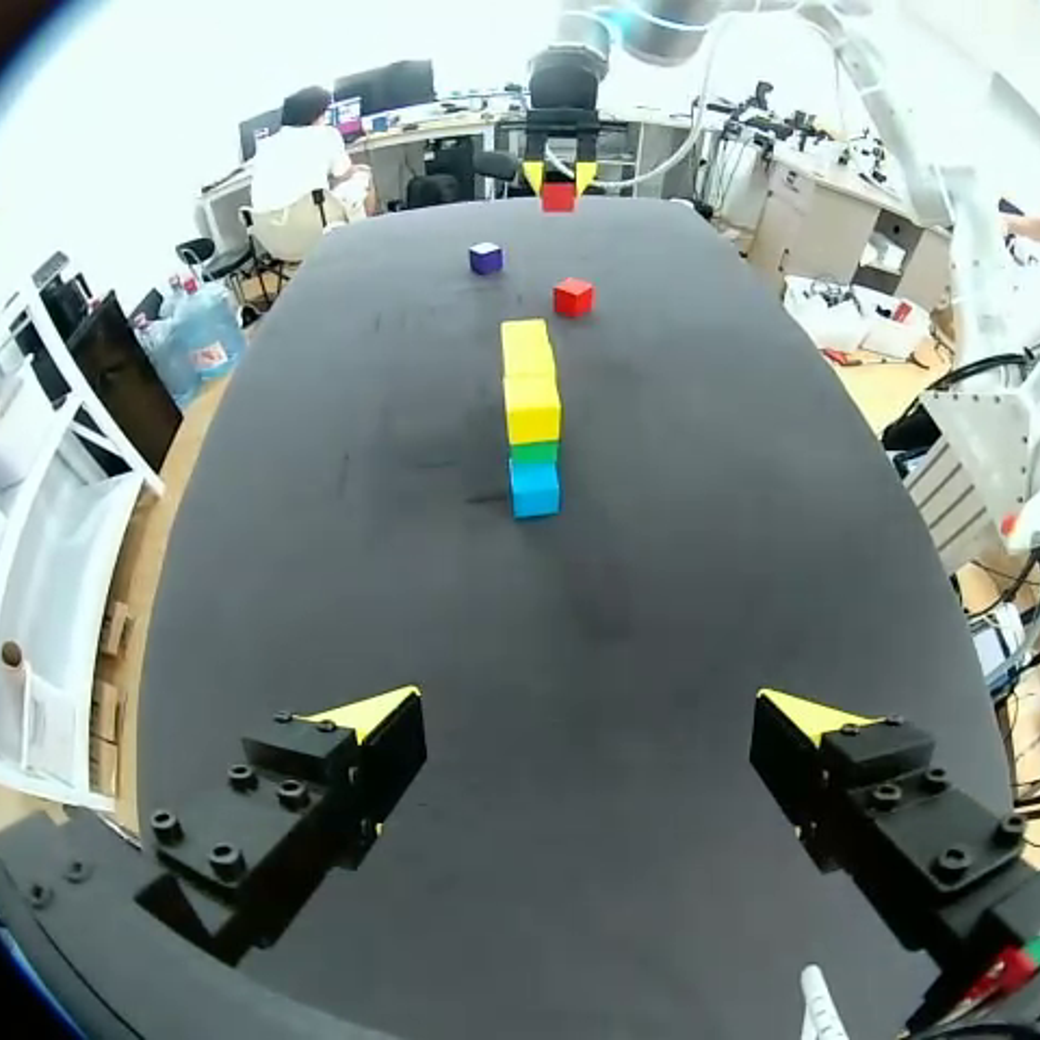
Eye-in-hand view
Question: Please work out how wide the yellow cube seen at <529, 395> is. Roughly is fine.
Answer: 3 centimeters.

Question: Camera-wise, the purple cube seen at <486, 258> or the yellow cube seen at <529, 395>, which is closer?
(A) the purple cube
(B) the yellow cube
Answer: B

